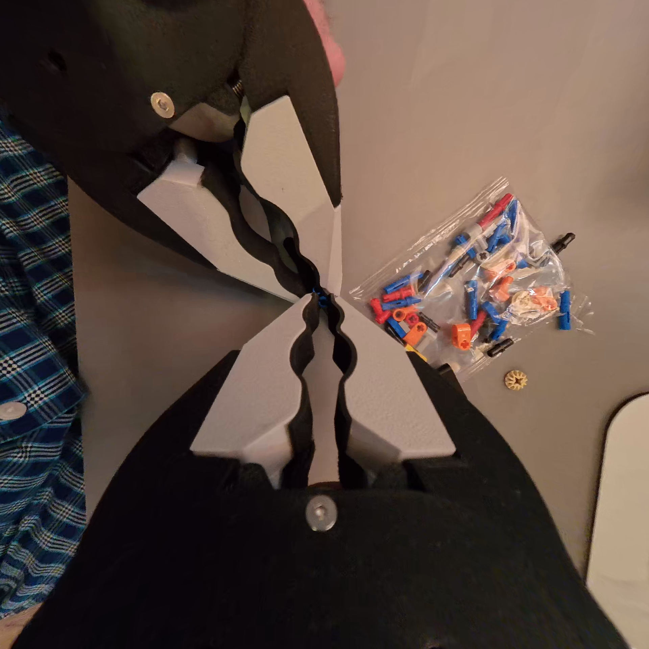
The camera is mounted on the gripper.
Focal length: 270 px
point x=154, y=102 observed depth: 3.0 in
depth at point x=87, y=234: 6.7 in
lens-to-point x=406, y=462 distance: 2.4 in
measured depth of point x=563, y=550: 1.9 in
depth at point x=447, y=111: 6.2 in
